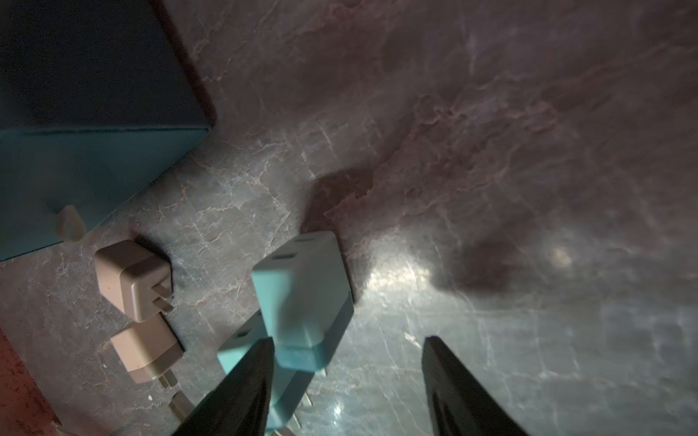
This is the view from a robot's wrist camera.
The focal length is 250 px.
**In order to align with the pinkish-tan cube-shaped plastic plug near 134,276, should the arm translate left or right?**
Left

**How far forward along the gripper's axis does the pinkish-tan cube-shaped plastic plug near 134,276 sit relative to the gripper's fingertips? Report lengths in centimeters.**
About 6.8 cm

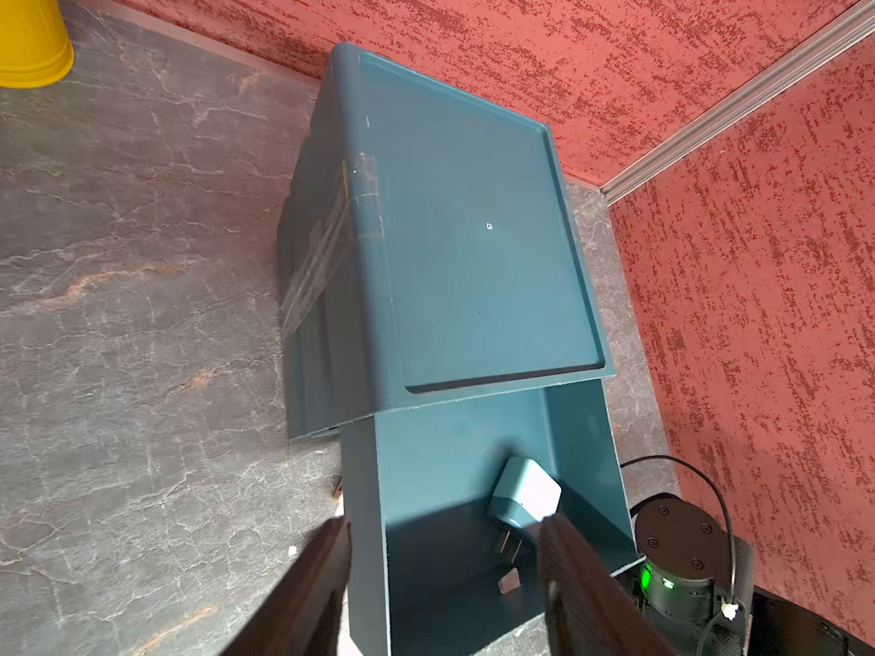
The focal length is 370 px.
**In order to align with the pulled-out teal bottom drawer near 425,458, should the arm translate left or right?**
Left

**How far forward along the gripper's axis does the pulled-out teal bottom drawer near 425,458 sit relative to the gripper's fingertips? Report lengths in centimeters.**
About 12.1 cm

